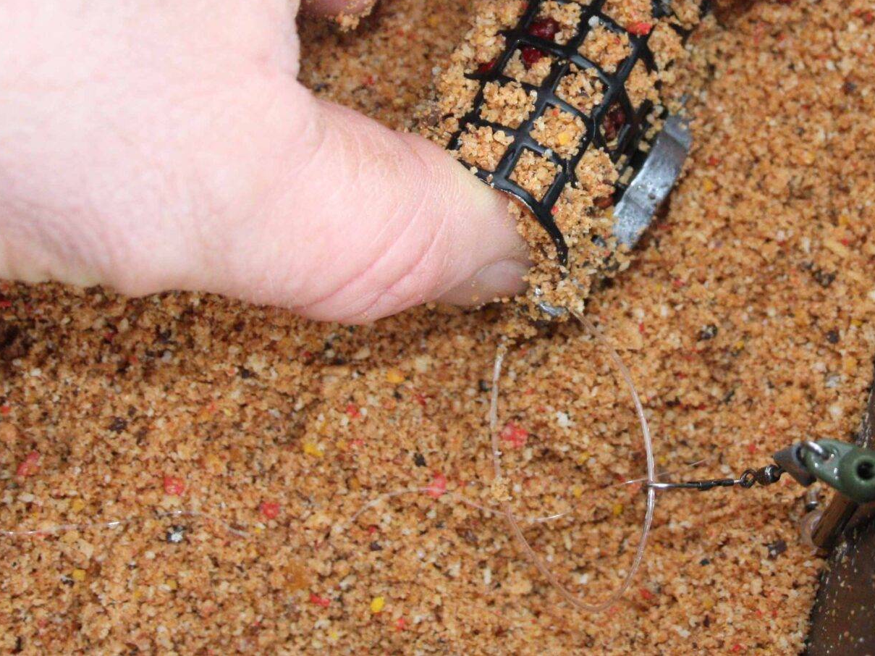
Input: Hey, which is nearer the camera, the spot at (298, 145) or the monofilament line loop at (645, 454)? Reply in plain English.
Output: Looking at the spot at (298, 145) and the monofilament line loop at (645, 454), the camera sits closer to the spot at (298, 145).
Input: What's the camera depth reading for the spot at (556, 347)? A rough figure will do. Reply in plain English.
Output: The photo places the spot at (556, 347) at a depth of 30 cm.
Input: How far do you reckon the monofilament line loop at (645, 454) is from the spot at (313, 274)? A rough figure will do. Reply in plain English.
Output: A string stretched from the monofilament line loop at (645, 454) to the spot at (313, 274) would measure 7 cm.
